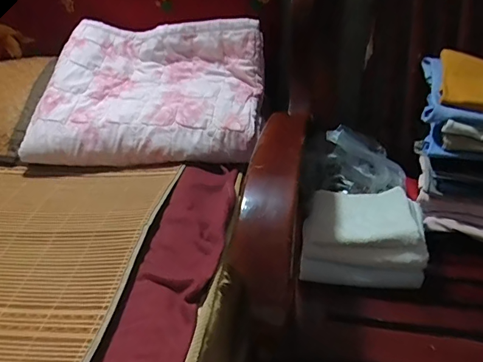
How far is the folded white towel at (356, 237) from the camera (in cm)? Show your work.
Edge pixels: (302, 244), (426, 244)
Real size ≈ 21.2 cm
Size in the image = 426 - 302 = 124 px
Focal length ≈ 430 px
Depth = focal length * real size / size in the image = 430 * 21.2 / 124 = 73.5 cm
